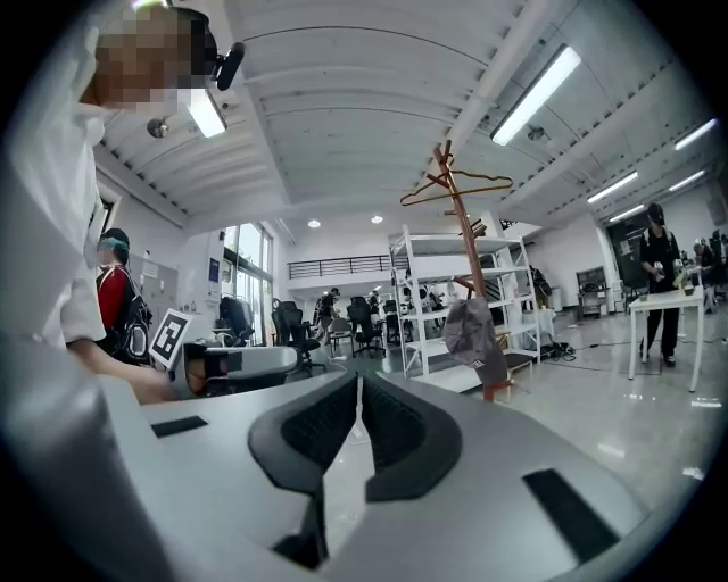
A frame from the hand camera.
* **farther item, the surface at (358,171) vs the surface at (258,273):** surface at (258,273)
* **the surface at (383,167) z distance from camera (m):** 1.98
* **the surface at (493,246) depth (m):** 2.17
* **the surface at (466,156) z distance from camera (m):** 1.72
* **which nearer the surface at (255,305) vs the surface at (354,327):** surface at (354,327)
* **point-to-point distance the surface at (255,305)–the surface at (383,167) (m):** 5.53
